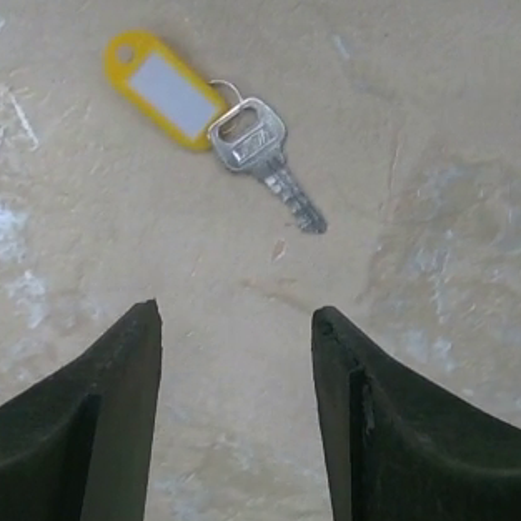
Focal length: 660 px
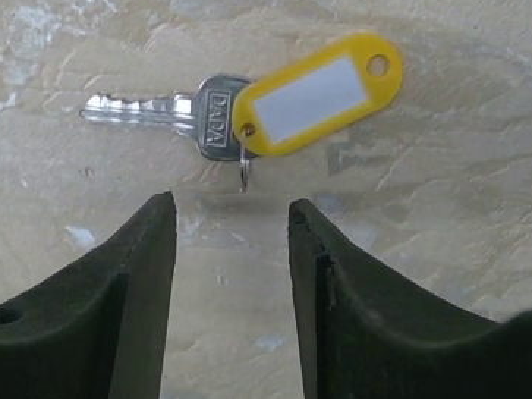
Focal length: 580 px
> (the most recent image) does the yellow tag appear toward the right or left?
right
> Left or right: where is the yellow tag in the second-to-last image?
left
